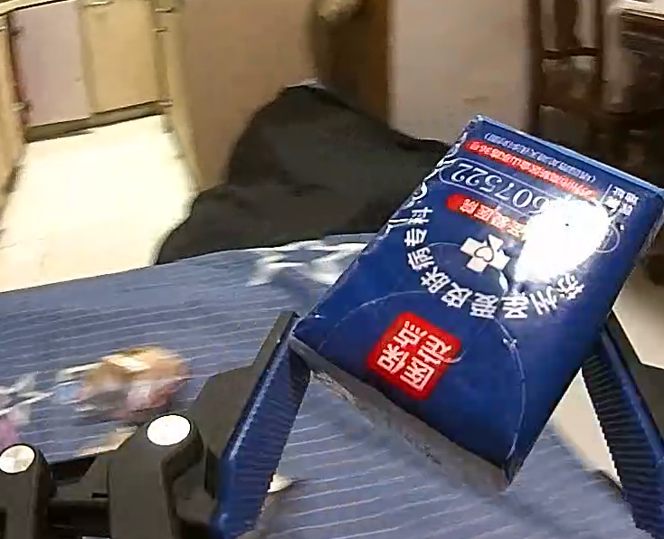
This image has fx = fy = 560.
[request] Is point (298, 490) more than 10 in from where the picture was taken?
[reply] yes
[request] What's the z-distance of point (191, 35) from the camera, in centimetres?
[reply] approx. 154.9 cm
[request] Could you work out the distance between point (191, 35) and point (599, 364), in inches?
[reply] approx. 66.5 in
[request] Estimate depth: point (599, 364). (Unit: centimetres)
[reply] approx. 9.8 cm
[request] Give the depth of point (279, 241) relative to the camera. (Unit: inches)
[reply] approx. 47.9 in
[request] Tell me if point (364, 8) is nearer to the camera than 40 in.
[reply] no
